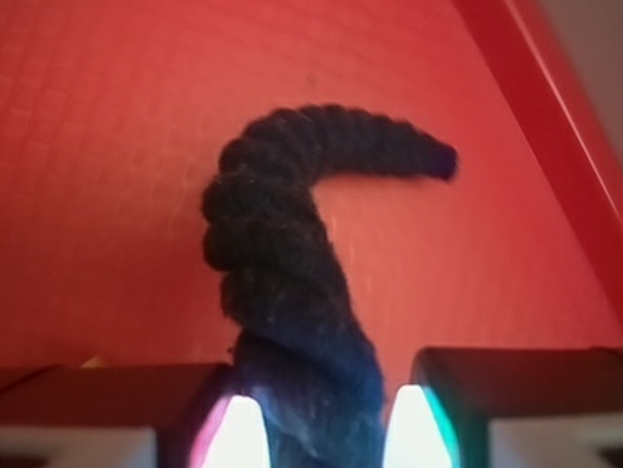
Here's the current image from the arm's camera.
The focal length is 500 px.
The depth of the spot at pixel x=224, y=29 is 0.167 m.
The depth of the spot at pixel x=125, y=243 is 0.164 m.
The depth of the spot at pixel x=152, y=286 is 0.166 m.
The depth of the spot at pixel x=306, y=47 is 0.173 m.
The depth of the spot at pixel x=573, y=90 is 0.191 m.
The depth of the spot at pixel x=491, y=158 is 0.187 m.
